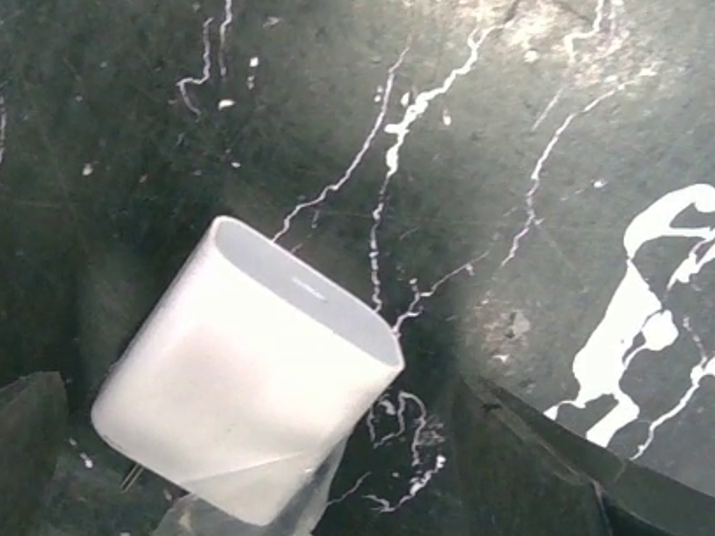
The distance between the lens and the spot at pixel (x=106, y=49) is 5.4 inches.
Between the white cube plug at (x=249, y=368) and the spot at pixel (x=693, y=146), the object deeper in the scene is the spot at pixel (x=693, y=146).
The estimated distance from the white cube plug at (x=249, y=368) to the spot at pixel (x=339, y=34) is 2.4 inches.
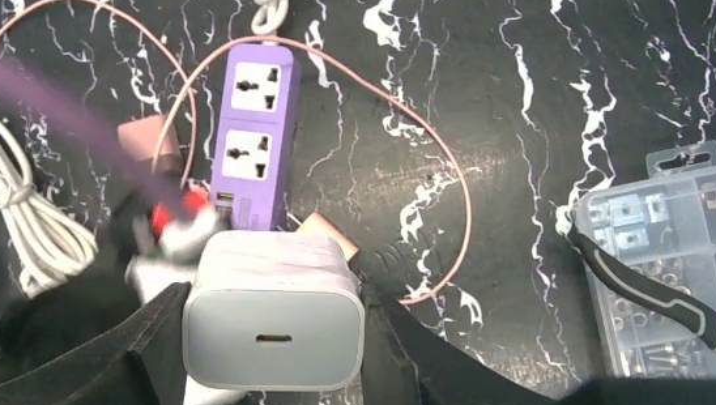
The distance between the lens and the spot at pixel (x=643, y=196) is 14.9 inches.
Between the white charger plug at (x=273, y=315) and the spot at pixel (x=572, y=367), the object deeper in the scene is the spot at pixel (x=572, y=367).
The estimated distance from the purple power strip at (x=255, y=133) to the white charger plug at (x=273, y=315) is 11.5 inches.
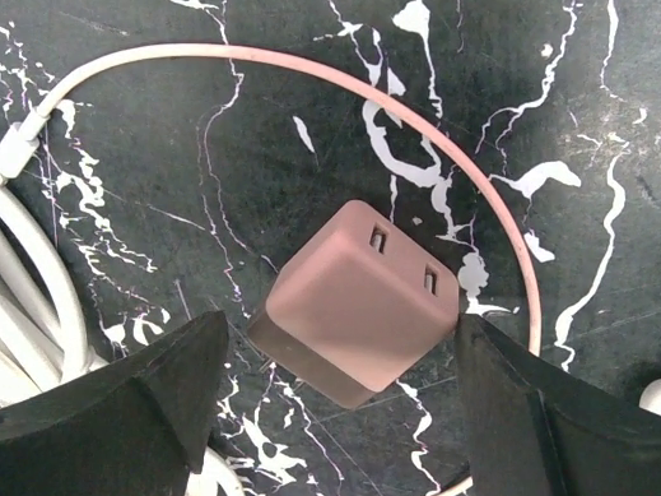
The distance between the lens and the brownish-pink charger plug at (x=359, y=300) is 5.2 inches.
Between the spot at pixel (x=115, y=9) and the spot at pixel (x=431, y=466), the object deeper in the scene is the spot at pixel (x=431, y=466).
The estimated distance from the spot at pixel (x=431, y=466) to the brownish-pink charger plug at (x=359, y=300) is 4.1 inches.
